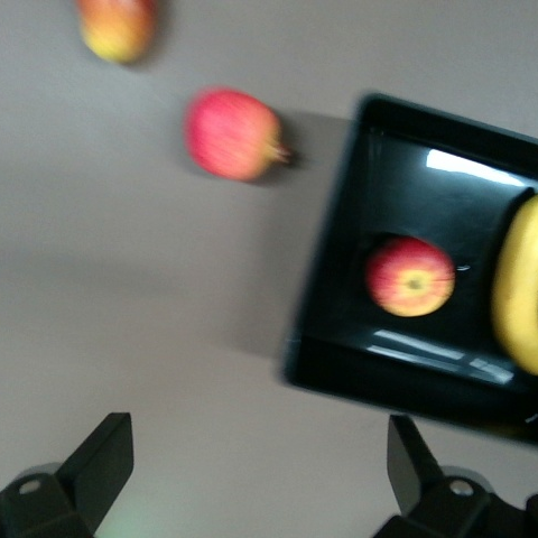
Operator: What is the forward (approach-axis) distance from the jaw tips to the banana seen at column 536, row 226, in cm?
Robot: 24.0
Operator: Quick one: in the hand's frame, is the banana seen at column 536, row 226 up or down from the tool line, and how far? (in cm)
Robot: 8.5 up
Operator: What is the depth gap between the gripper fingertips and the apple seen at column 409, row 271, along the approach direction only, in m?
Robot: 0.214
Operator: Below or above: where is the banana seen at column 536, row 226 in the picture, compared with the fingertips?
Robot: above
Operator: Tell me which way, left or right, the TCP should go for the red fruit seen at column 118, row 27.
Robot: left
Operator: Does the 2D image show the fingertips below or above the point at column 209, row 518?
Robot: above
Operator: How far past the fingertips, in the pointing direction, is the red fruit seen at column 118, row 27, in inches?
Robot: 8.5
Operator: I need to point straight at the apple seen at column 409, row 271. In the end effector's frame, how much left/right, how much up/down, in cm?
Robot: 11.5 to the right / 4.5 up
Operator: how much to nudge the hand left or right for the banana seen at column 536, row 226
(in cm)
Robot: 23.8 to the right
